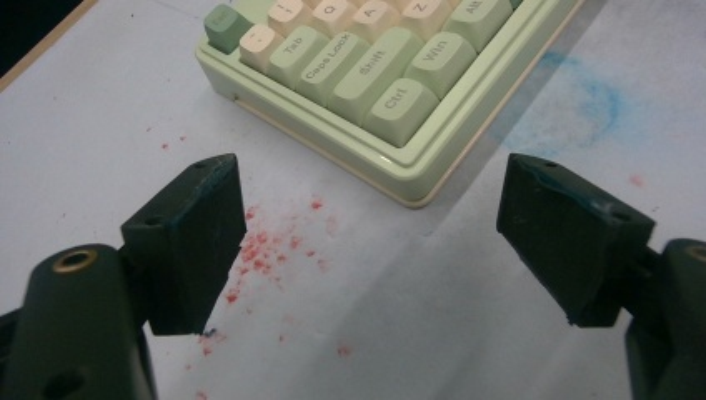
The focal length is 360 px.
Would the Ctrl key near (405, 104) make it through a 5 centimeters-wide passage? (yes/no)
Yes
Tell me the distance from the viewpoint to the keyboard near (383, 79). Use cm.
13 centimeters
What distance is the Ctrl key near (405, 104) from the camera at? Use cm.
12 centimeters
